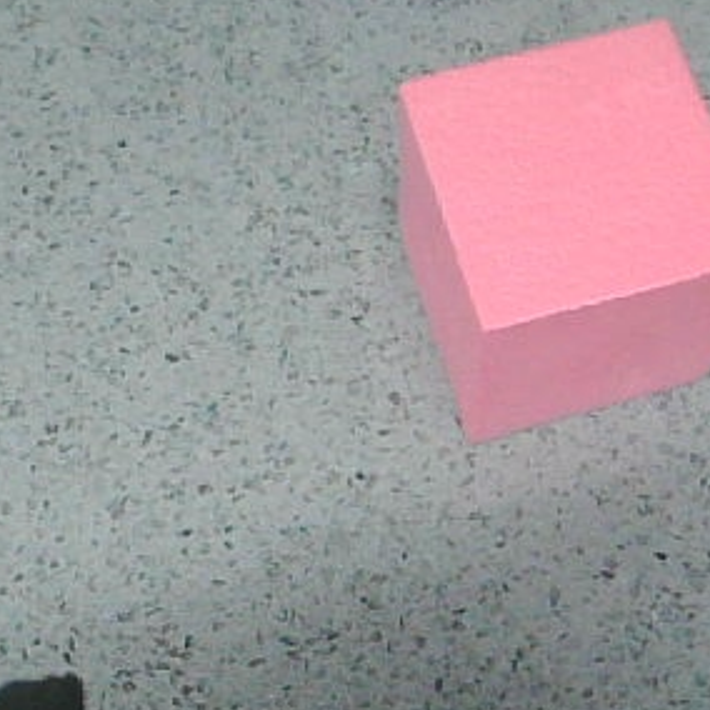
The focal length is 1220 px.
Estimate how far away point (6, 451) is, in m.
0.281
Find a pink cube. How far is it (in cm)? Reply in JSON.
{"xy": [586, 243], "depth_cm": 23.8}
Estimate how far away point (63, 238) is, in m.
0.300
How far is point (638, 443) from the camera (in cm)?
28.6
